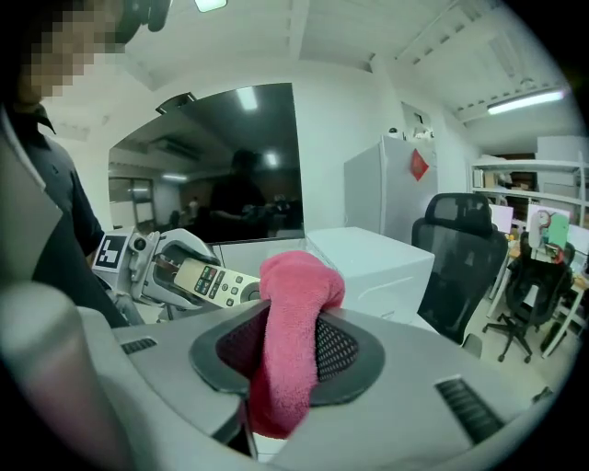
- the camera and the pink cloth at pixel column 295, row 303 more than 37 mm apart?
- Yep
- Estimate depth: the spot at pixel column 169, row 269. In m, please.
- 0.165 m
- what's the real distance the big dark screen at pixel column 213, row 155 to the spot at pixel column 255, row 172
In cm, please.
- 20.9 cm
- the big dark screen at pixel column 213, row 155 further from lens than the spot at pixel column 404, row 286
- Yep
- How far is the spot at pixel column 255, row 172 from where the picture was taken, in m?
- 0.527 m
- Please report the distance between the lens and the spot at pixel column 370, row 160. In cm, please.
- 74.6 cm
